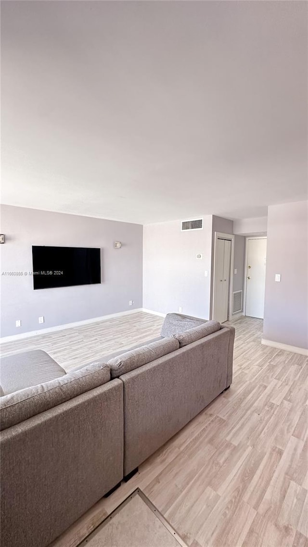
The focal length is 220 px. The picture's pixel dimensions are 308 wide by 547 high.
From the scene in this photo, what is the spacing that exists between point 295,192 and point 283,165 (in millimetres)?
1052

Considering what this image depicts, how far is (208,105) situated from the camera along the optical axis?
51.4 inches

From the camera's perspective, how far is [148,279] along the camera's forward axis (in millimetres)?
5961

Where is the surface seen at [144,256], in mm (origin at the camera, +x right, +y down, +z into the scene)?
(-274, -474, 6047)

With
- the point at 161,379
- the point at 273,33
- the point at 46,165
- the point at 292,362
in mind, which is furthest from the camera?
the point at 292,362

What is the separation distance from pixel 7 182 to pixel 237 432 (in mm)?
3640

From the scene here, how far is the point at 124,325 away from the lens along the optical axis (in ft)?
16.0

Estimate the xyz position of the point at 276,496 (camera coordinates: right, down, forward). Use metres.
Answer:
(0.79, 1.43, 1.40)

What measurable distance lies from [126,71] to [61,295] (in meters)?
4.13

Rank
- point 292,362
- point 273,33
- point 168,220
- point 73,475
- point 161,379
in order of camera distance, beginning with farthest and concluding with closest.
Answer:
point 168,220 > point 292,362 > point 161,379 > point 73,475 > point 273,33

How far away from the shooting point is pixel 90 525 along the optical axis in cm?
124

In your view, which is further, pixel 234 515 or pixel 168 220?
pixel 168 220

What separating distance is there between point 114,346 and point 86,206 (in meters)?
2.53

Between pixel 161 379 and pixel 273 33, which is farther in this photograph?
pixel 161 379

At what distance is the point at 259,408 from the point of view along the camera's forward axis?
7.22 ft

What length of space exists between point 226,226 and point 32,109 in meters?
4.30

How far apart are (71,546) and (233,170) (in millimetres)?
2977

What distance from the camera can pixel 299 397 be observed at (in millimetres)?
2383

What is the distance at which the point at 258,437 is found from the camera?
185 cm

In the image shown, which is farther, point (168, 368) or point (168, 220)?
point (168, 220)

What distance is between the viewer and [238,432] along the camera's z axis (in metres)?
1.90

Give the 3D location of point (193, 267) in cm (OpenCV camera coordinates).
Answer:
(88, -15, 491)

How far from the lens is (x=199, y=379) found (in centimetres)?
197
